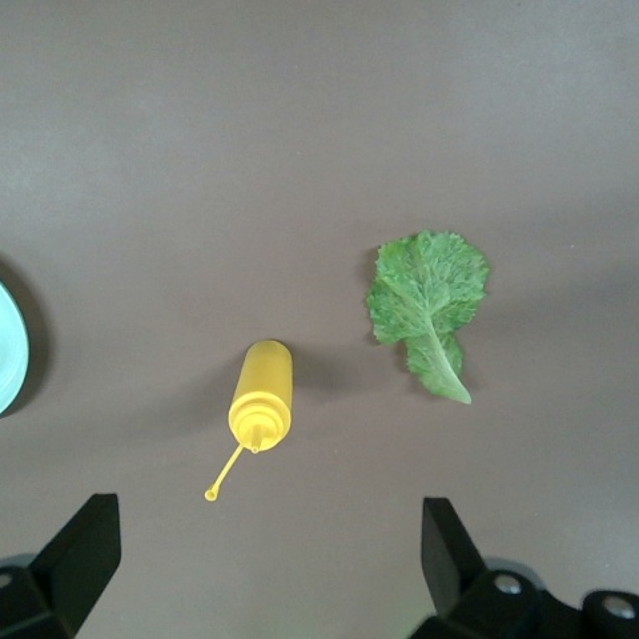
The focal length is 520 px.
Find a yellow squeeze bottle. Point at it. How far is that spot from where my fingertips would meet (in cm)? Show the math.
Where the fingertips would meet: at (275, 509), depth ≈ 16.4 cm
Yellow squeeze bottle: at (260, 412), depth ≈ 38.1 cm
Ahead = object depth - fingertip depth = 38.1 - 16.4 = 21.7 cm
Right of the fingertips ≈ -2.6 cm
Down from the fingertips ≈ 0.7 cm
Distance = sqrt(ahead^2 + right^2 + down^2) = sqrt(21.7^2 + (-2.6)^2 + 0.7^2) = 21.9 cm
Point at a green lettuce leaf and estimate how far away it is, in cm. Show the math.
Location: (426, 293)
Edge pixels: (415, 372), (435, 233)
Span in pixels = sqrt((435 - 415)^2 + (372 - 233)^2) = 140 px
Physical span ≈ 13.7 cm
Distance from the camera = focal length * physical span / span in pixels = 520 * 13.7 / 140 = 50.9 cm
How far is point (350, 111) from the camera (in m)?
0.46
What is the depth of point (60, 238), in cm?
49.0
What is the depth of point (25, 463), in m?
0.56
